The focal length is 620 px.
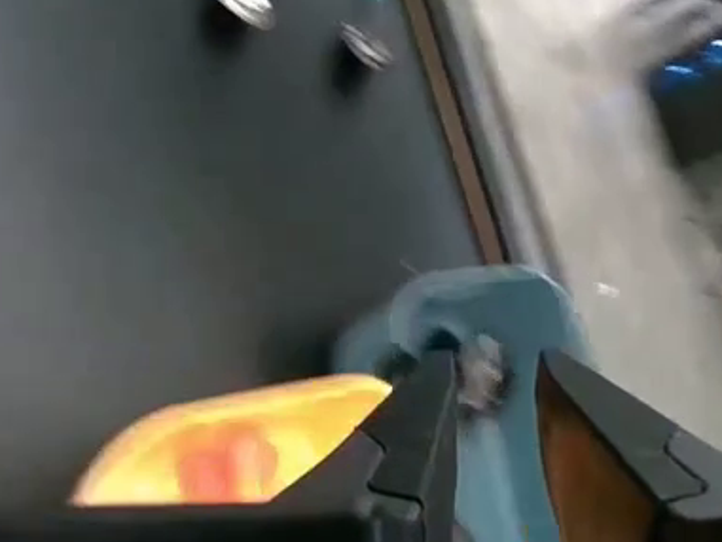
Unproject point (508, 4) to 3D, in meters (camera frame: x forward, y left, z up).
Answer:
(2.171, -0.530, 0.949)

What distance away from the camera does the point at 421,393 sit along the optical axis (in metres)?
0.087

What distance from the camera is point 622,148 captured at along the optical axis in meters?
2.408

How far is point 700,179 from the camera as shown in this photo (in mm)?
2795

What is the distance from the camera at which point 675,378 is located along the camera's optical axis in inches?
86.18

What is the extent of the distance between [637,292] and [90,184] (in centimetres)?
221.1

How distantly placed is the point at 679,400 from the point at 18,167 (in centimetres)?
236.5

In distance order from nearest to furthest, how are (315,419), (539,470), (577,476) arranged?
(577,476) < (315,419) < (539,470)

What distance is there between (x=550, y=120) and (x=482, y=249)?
6.029 feet

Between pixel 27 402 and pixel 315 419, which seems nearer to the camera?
pixel 27 402

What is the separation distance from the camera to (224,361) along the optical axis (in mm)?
328

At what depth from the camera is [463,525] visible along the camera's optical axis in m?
0.380

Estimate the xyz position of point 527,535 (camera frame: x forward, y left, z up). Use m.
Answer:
(0.394, -0.111, -0.176)

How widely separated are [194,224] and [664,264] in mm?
2420

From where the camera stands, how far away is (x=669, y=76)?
8.623ft

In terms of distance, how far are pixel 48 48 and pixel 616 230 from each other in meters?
2.194

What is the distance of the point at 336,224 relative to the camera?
39.3 centimetres

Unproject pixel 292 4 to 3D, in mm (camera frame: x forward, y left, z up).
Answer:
(420, 43, 176)

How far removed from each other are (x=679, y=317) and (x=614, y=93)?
3.178ft

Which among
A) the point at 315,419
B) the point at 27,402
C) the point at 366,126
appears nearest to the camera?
the point at 27,402

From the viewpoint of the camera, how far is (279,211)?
0.371m

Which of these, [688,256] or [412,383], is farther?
[688,256]

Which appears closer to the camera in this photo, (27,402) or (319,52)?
(27,402)
